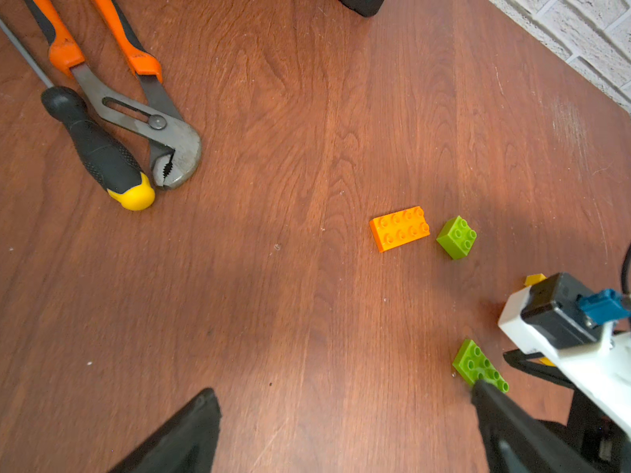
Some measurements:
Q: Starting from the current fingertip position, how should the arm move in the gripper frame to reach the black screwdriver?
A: left: 155 mm, up: 52 mm, forward: 114 mm
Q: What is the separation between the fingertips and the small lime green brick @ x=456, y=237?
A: 237 mm
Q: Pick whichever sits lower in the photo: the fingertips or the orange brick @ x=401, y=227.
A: the fingertips
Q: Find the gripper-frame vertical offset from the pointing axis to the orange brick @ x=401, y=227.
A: down: 25 mm
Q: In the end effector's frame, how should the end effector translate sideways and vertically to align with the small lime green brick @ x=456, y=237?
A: right: 118 mm, down: 39 mm
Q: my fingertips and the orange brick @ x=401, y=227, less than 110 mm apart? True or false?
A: false
